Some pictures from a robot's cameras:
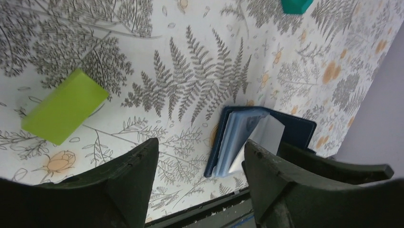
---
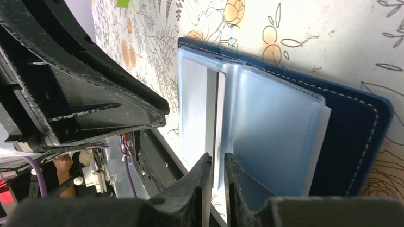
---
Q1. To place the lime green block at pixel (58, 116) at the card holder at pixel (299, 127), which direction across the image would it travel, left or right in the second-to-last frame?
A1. Right

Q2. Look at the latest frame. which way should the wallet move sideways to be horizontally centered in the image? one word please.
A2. Left

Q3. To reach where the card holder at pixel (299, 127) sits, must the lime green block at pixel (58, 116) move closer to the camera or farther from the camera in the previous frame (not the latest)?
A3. Farther

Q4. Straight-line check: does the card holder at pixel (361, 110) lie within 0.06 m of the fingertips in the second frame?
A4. No

